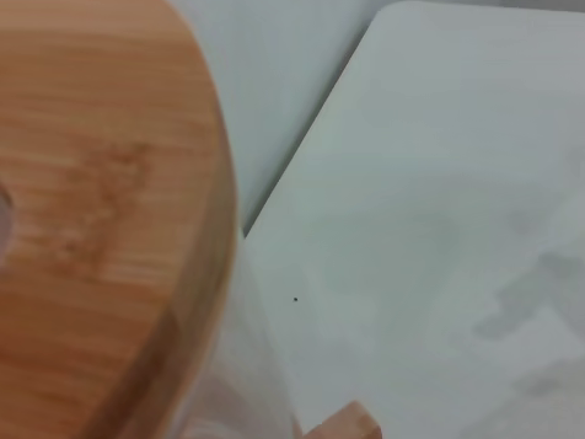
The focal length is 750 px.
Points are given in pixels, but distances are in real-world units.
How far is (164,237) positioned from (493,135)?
1.589 ft

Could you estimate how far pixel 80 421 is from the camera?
0.239 ft

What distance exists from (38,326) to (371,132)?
19.56 inches

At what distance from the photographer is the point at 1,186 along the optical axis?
3.85 inches

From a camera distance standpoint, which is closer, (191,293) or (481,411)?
(191,293)

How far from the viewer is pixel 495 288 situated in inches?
17.65

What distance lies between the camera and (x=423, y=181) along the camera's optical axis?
0.52 metres

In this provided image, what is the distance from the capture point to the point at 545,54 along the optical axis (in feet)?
1.96

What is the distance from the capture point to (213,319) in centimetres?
9.4

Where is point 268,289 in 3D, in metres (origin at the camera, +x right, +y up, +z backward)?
(-0.015, -0.045, -0.474)

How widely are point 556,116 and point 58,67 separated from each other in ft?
1.60

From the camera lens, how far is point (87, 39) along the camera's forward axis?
0.12 meters

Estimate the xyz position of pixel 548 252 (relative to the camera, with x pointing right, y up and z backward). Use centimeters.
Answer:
(15.7, -2.1, -46.1)

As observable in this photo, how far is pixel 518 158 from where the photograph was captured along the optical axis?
52.2cm

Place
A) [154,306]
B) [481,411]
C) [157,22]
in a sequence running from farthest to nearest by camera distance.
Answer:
[481,411]
[157,22]
[154,306]

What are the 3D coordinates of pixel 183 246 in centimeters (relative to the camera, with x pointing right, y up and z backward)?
(-1.3, -0.3, -8.6)

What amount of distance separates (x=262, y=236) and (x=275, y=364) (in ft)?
0.35

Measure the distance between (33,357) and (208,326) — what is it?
0.071 feet

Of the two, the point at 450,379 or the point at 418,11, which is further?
the point at 418,11

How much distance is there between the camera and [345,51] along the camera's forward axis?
0.64 m

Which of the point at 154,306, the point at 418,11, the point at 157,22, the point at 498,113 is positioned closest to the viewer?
the point at 154,306

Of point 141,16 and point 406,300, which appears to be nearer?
point 141,16

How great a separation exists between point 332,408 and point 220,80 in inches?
8.17
